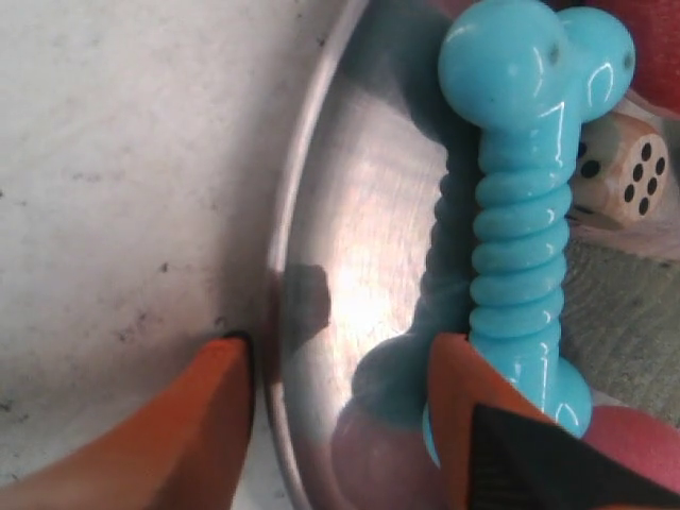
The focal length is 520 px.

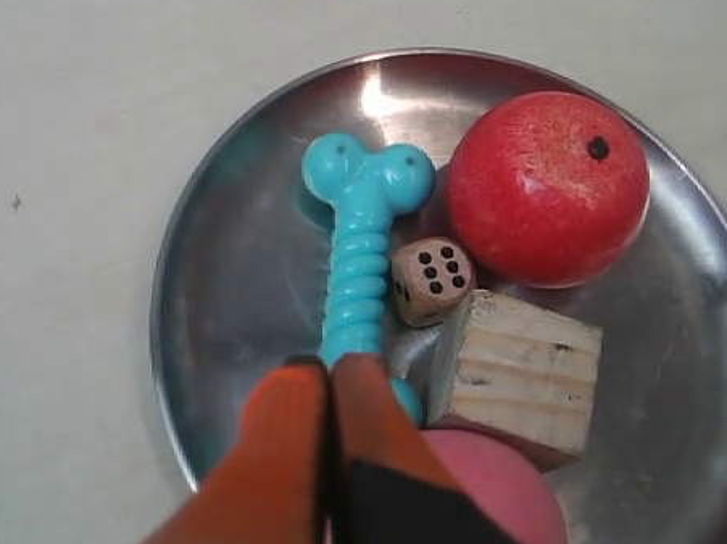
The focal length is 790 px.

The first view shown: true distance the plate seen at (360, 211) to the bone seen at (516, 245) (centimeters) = 4.3
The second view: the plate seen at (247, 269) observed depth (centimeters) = 33.3
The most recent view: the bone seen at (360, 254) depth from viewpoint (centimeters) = 32.3
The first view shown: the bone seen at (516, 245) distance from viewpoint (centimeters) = 13.8
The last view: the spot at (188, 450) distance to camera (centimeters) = 29.4
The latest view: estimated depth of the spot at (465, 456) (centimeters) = 26.1
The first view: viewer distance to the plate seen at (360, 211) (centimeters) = 13.1
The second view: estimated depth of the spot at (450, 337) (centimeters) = 31.1
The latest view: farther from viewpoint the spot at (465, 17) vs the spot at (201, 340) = spot at (465, 17)
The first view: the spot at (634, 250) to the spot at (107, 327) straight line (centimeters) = 14.2
